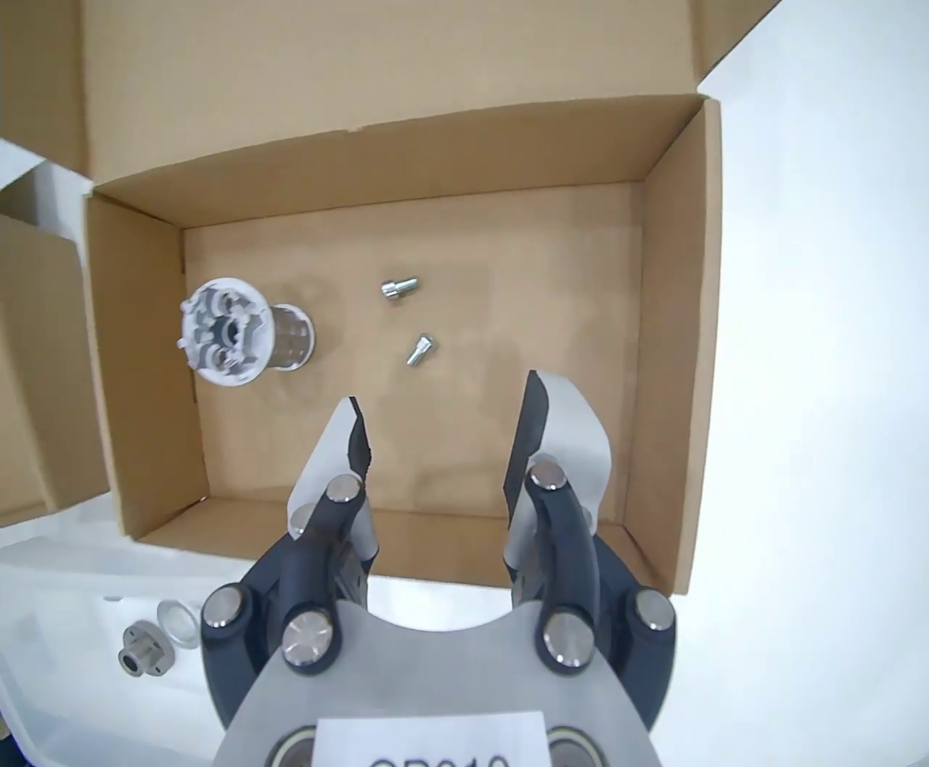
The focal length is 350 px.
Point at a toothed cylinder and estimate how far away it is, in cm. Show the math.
Location: (243, 339)
Edges: (219, 386), (263, 296)
Size in the image = √((263 − 219)² + (386 − 296)²) = 100 px
Real size ≈ 5.6 cm
Distance = focal length × real size / size in the image = 350 × 5.6 / 100 = 19.6 cm
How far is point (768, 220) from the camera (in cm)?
18.5
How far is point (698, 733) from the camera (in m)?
0.226
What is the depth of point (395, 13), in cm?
14.5
